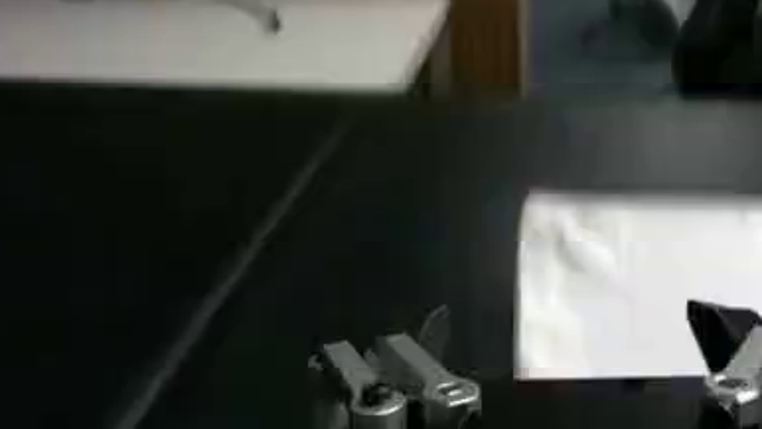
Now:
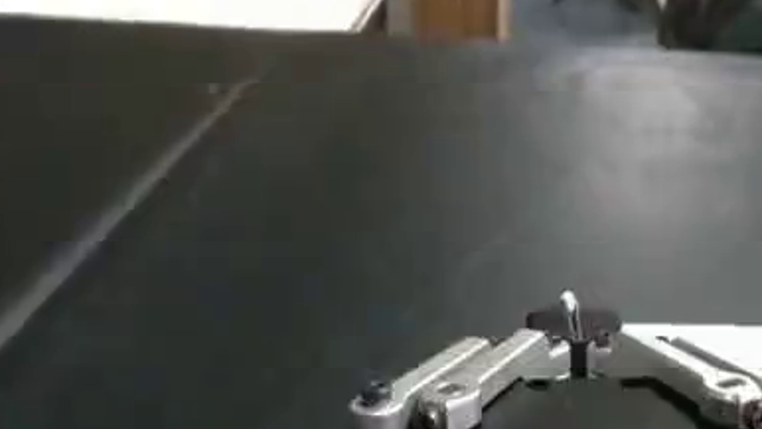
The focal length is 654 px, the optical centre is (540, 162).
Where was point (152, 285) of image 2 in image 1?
[300, 256]
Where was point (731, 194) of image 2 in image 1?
[651, 203]
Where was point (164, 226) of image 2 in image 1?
[300, 224]
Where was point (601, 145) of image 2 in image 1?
[571, 172]
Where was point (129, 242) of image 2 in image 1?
[282, 233]
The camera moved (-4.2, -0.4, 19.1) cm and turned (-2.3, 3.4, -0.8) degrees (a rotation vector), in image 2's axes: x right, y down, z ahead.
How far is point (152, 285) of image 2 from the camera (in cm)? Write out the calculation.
Match in image 1: (300, 256)
Lens distortion: small
Without the rotation = (300, 256) rotated by (2.3, -3.4, 0.8) degrees = (255, 228)
Shift in x = 255 - 152 = 103 px
Pixels from centre = 255 - 540 = -285 px
Depth = (focal length * move right - pixels from centre * move ahead) / shift = (654 * (-4.2) - (-285) * 19.1) / 103 = (-2746.8 - (-5443.5)) / 103 = 2696.7 / 103 = 26.2 cm
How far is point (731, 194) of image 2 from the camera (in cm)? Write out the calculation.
Match in image 1: (651, 203)
Lens distortion: small
Without the rotation = (651, 203) rotated by (2.3, -3.4, 0.8) degrees = (611, 178)
Shift in x = 611 - 731 = -120 px
Pixels from centre = 611 - 540 = 71 px
Depth = (focal length * move right - pixels from centre * move ahead) / shift = (654 * (-4.2) - 71 * 19.1) / (-120) = (-2746.8 - 1356.1) / (-120) = -4102.9 / (-120) = 34.2 cm
